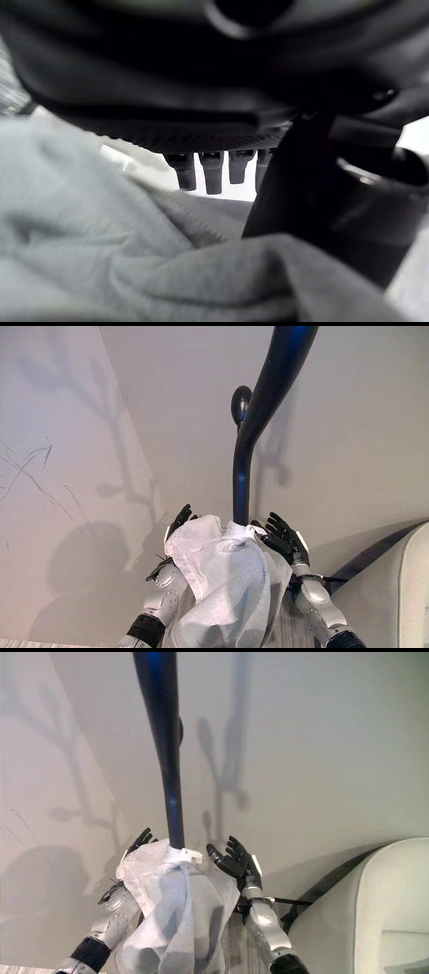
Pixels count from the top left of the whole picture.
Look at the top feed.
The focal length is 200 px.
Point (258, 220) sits 0.07 m from the camera.
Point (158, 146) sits 0.08 m from the camera.
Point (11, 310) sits 0.10 m from the camera.
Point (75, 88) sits 0.05 m from the camera.
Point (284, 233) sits 0.07 m from the camera.
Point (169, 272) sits 0.10 m from the camera.
